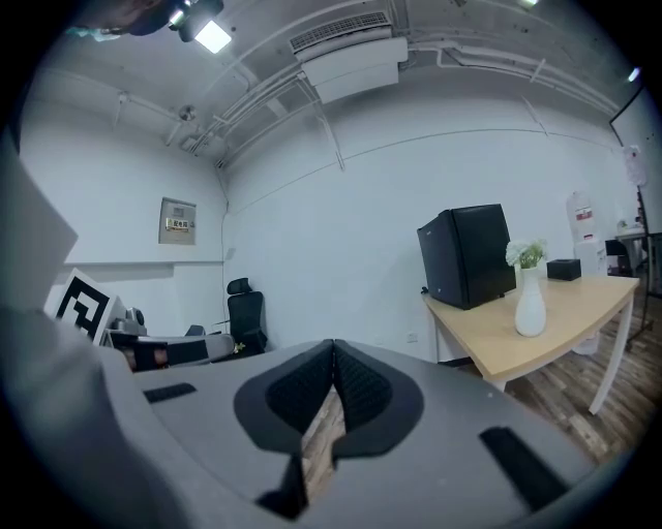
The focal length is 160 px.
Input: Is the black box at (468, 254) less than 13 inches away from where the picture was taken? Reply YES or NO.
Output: NO
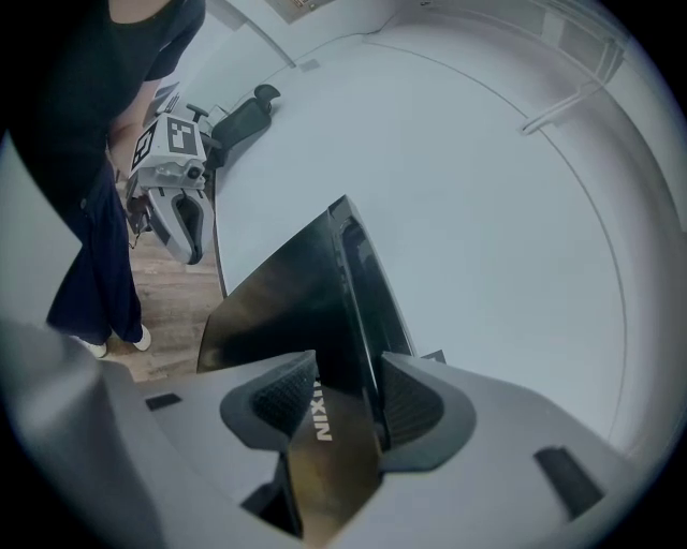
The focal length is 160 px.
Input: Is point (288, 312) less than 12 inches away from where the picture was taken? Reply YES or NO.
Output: YES
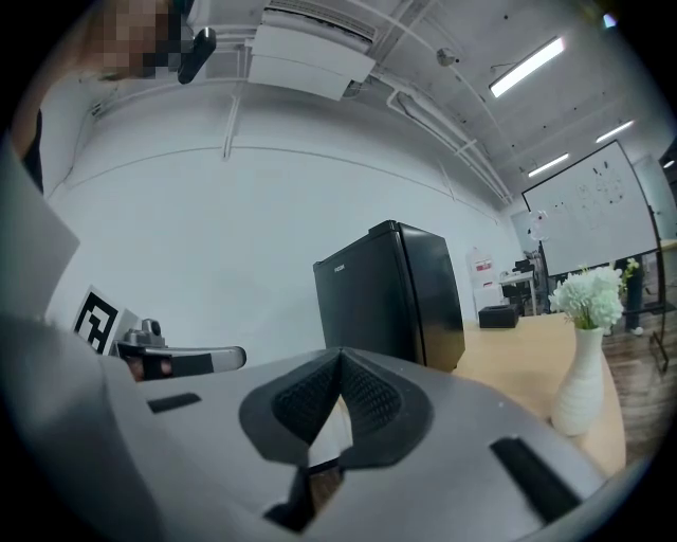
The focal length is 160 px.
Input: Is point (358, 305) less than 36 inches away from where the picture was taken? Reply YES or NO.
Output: YES
